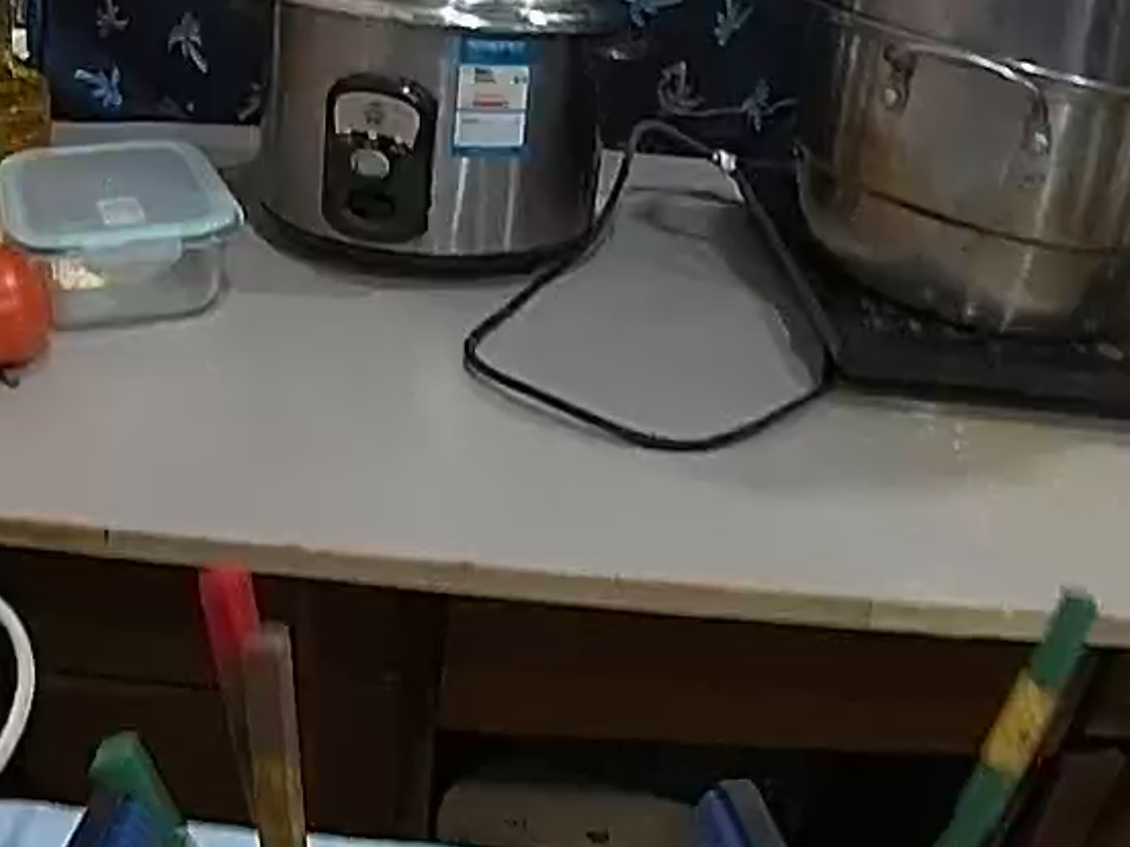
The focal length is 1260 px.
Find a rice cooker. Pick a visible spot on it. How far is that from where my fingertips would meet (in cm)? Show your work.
Where the fingertips would meet: at (416, 809), depth ≈ 13.1 cm
Rice cooker: at (443, 17), depth ≈ 74.3 cm
Ahead = object depth - fingertip depth = 74.3 - 13.1 = 61.2 cm
Right of the fingertips ≈ 1.5 cm
Down from the fingertips ≈ -32.1 cm
Total distance = √(ahead² + right² + down²) = √(61.2² + 1.5² + (-32.1)²) = 69.1 cm
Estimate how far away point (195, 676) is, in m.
0.761
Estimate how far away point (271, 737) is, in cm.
20.9
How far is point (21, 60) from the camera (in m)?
0.866
